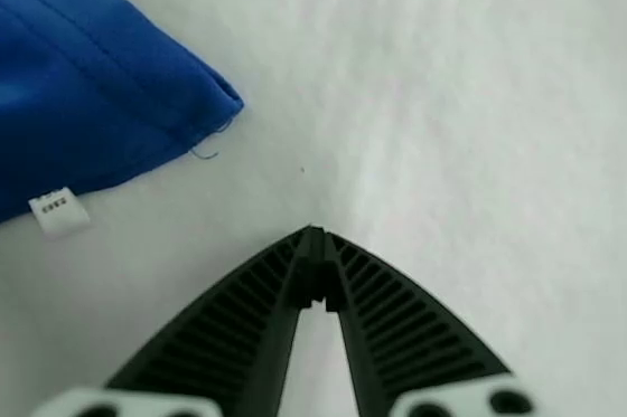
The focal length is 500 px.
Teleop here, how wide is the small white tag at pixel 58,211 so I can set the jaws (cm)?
~1.4cm
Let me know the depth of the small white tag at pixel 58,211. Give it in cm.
~14.0cm
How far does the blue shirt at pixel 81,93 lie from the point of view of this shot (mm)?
~107mm
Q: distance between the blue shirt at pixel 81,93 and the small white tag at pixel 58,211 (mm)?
~48mm
